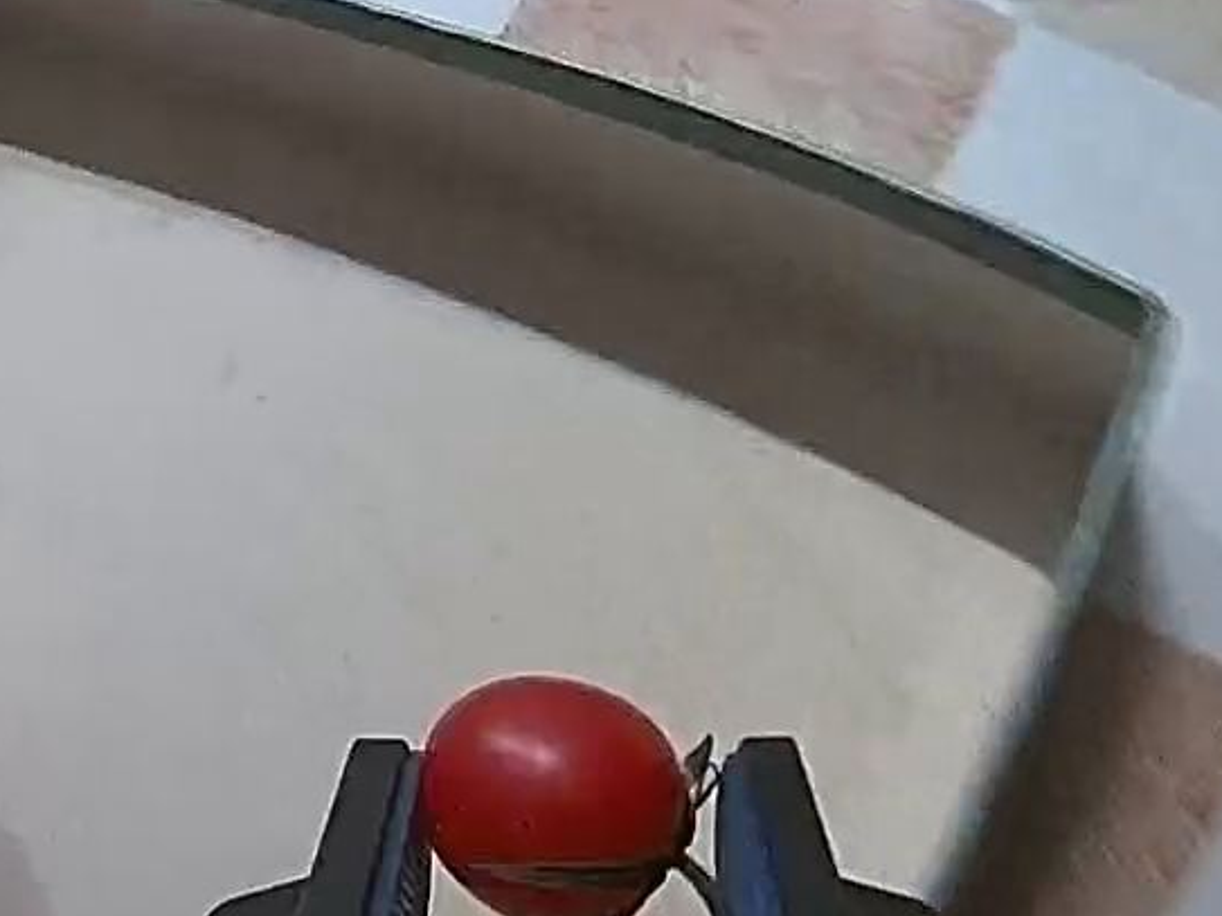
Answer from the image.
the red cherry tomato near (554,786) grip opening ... 0.9 inches.
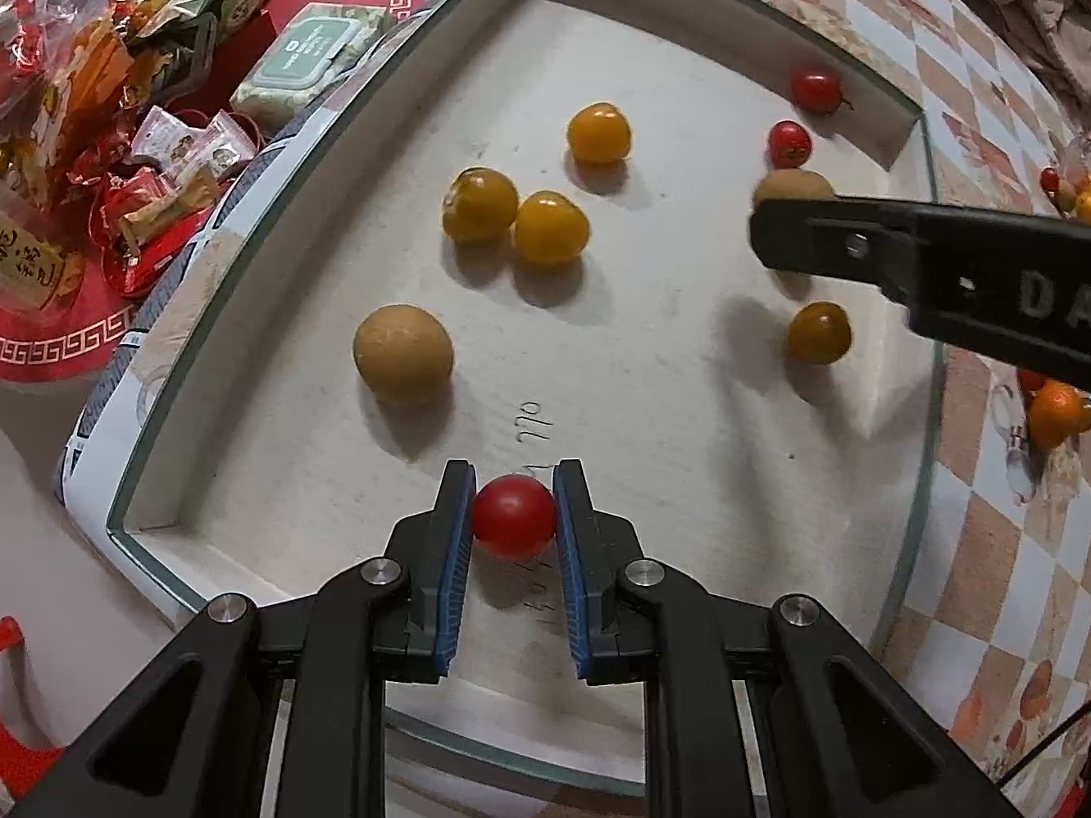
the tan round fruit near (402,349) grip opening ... 1.0 inches.
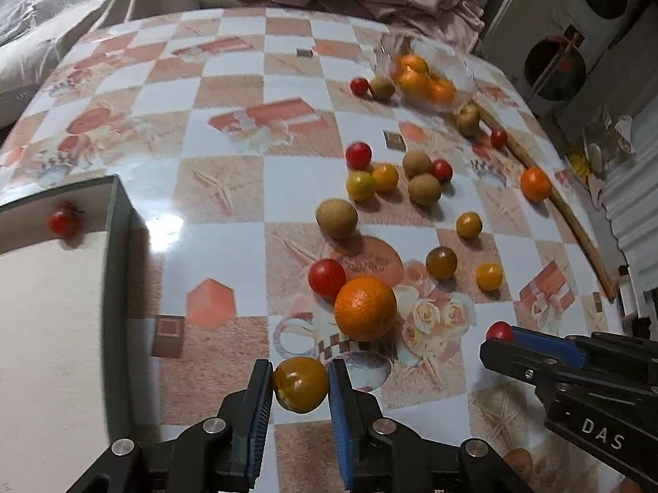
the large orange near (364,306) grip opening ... 1.4 inches.
